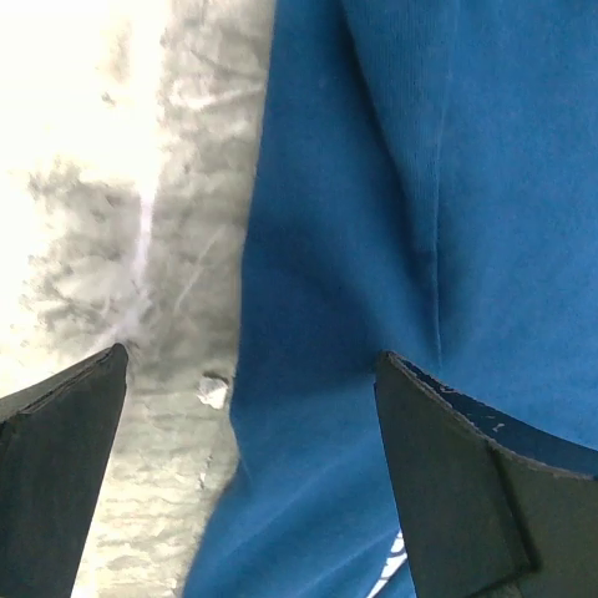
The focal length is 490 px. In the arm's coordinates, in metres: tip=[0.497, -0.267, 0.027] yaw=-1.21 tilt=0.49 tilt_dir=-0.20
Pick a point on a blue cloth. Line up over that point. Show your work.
Blue cloth: pixel (461, 199)
Going straight down, the gripper lands at: (244, 352)
Offset right in the picture ≈ 0.066 m
Offset up in the picture ≈ 0.045 m
Picture right, in the arm's axes = (cos(yaw), sin(yaw)) = (cos(-1.21), sin(-1.21)) = (0.353, -0.936)
Picture up, in the arm's axes = (-sin(yaw), cos(yaw)) = (0.936, 0.353)
Move = offset right × picture right + offset up × picture up = 0.066 × (0.353, -0.936) + 0.045 × (0.936, 0.353) = (0.065, -0.046) m
Goal = tip + move = (0.497, -0.267) + (0.065, -0.046) = (0.562, -0.313) m
Length of the move = √(0.065² + (-0.046)²) = 0.080 m
Lined up before the move (within 0.02 m)? 0.080 ≥ 0.02, so no
